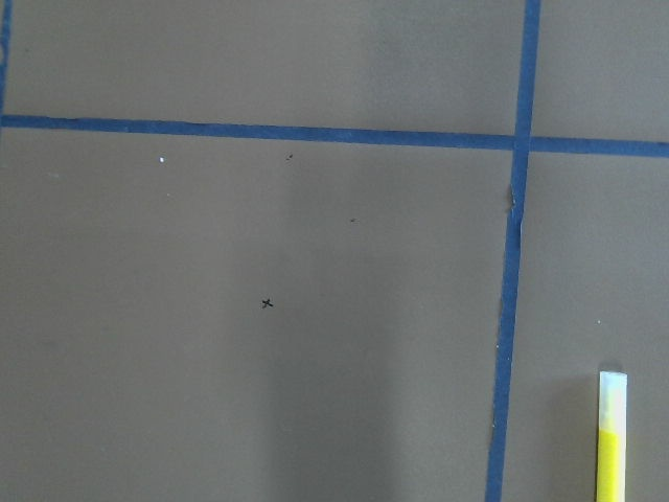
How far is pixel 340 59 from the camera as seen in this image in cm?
34.6

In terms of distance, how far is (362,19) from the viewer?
0.34 metres

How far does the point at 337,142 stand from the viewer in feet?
1.13

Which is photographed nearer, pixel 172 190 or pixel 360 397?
pixel 360 397

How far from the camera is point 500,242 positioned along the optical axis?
1.073 ft

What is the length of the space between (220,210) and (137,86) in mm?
117

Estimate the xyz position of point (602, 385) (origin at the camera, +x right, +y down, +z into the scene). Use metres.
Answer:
(0.173, 0.088, 0.313)

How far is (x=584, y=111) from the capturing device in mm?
323

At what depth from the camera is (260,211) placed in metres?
0.35

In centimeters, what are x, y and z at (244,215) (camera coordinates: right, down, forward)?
(-6.7, -2.4, 35.2)

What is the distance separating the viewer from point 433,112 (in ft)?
1.10

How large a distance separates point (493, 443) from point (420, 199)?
0.17m

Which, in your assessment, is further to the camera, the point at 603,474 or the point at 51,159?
the point at 51,159

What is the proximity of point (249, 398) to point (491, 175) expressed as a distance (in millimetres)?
231

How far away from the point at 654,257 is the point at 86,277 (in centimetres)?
40.1

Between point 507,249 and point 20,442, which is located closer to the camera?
point 507,249

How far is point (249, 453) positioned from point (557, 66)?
34.3 centimetres

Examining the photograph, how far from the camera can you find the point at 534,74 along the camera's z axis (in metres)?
0.33

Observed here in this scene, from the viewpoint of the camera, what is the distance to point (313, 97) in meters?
0.35

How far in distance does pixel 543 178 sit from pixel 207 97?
9.67 inches

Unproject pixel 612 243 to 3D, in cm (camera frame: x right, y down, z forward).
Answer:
(18.2, -0.4, 31.7)
